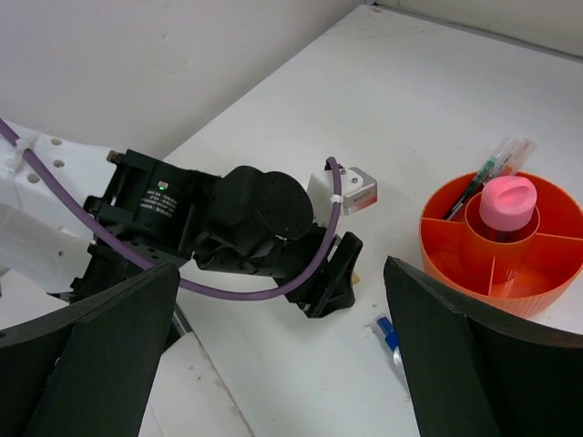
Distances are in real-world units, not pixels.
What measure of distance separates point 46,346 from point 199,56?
0.75m

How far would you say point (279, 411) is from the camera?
0.41 m

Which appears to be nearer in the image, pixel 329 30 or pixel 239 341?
pixel 239 341

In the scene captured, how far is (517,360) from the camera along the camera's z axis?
6.1 centimetres

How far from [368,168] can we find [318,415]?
0.35 metres

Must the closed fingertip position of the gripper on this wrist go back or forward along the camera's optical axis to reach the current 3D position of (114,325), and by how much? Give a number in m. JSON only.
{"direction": "back", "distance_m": 0.052}

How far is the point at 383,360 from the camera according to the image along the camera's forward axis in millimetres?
404

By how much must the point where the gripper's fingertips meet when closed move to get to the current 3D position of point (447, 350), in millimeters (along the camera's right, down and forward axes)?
(44, 13, -61)

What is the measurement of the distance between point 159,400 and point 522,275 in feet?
1.51

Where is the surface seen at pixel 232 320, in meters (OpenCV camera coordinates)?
(-0.083, 0.137, 0.492)

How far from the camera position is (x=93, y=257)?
0.44 m

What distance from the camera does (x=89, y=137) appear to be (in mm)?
677

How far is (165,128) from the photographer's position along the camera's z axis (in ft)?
2.47

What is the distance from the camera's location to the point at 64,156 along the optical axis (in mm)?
264

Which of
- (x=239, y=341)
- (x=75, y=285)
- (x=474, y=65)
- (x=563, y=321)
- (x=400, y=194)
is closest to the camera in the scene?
(x=563, y=321)

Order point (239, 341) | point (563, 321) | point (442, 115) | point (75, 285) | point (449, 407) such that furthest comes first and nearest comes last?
point (442, 115), point (239, 341), point (75, 285), point (563, 321), point (449, 407)

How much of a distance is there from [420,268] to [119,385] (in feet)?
1.33

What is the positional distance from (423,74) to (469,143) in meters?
0.18

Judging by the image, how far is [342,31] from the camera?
786mm

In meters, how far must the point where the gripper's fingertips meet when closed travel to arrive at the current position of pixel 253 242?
0.13

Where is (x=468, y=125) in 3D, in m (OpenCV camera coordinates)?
(0.266, -0.146, 0.542)

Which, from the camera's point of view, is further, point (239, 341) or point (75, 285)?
point (239, 341)

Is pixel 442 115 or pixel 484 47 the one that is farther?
pixel 484 47

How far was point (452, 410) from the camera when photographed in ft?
0.29

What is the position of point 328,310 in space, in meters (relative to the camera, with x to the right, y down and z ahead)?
(0.040, 0.102, 0.409)

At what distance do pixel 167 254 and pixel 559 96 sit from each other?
1.901 feet

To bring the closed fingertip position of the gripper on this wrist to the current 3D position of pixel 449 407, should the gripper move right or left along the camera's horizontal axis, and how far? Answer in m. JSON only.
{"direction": "right", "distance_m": 0.044}
